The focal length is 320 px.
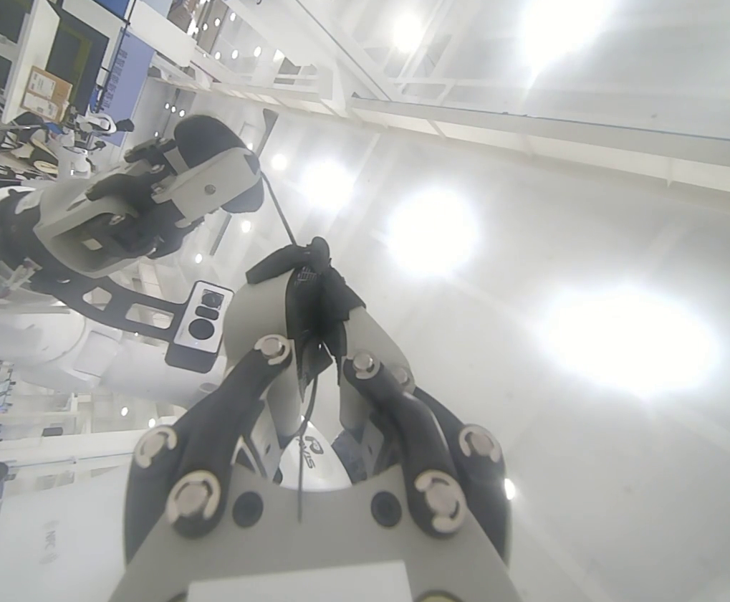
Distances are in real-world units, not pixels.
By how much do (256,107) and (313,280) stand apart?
23.934ft

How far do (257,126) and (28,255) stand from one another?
7013mm

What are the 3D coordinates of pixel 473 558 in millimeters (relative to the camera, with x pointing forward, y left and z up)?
(63, -19, -46)

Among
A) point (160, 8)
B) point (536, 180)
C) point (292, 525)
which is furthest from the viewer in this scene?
point (160, 8)

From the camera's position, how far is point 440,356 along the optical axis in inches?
129.98

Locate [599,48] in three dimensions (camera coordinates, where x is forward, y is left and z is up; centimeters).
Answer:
(261.8, -178.7, 197.1)

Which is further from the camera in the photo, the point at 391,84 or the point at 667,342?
the point at 391,84

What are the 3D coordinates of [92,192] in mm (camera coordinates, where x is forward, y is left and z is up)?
(137, 135, 53)

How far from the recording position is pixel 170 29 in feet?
14.890

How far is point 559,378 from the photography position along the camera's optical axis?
104.05 inches

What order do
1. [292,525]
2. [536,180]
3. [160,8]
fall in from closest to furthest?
[292,525]
[536,180]
[160,8]

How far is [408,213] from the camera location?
380.6 cm

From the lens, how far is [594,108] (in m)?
2.632

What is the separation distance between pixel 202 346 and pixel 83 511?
0.925ft

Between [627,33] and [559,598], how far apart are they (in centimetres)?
405.3

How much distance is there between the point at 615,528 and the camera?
93.07 inches

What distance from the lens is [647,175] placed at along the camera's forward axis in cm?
246.5

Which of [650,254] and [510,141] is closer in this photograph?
[650,254]

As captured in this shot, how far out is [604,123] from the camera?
2594 millimetres

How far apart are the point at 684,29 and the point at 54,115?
3970 millimetres

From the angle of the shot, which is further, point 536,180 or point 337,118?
point 337,118

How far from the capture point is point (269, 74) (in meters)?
5.467

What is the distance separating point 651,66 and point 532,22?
113.6cm
